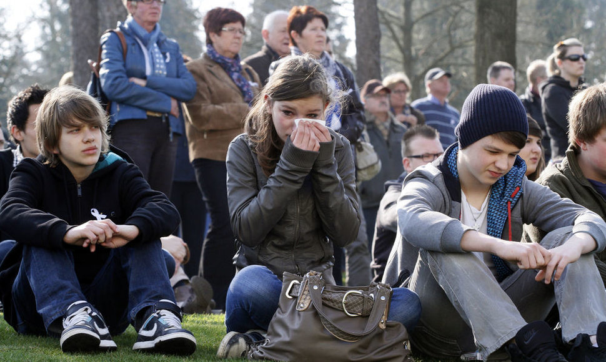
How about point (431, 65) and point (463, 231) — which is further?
point (431, 65)

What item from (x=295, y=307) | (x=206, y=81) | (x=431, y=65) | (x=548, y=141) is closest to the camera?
(x=295, y=307)

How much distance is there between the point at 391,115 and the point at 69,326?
11.8 meters

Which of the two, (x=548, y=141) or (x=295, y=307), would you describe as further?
(x=548, y=141)

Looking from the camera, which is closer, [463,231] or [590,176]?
[463,231]

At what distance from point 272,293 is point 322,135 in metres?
0.89

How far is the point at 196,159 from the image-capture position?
1277cm

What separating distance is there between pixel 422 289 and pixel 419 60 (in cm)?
4117

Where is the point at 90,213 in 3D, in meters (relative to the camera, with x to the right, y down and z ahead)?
(-1.14, 0.17, 7.96)

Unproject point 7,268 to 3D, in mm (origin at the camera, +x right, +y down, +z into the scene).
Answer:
(-1589, 472, 7973)

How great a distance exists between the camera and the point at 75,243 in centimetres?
718

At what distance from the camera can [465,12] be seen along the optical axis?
45.3 meters

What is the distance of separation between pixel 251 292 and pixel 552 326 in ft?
6.02

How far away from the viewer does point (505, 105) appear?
729 cm

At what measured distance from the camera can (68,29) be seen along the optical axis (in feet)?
212

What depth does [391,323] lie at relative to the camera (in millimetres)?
6598

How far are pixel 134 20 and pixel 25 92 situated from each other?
235 centimetres

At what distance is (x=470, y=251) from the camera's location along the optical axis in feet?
21.9

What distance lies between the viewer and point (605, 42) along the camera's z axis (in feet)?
154

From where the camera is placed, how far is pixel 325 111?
8.04 metres

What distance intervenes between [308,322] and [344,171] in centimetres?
176

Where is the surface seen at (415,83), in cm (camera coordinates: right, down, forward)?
(309, -266, 4053)

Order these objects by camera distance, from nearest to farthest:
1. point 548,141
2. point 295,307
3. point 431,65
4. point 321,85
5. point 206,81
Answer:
point 295,307, point 321,85, point 206,81, point 548,141, point 431,65
